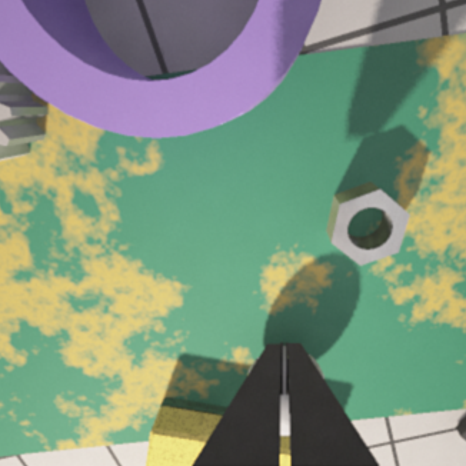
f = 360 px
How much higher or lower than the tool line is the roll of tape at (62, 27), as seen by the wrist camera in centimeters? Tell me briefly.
11.5 cm up relative to the gripper axis.
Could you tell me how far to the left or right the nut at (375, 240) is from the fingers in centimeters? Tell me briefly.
My estimate is 4.4 cm right.
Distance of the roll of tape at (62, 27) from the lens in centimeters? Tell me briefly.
11.7 cm.
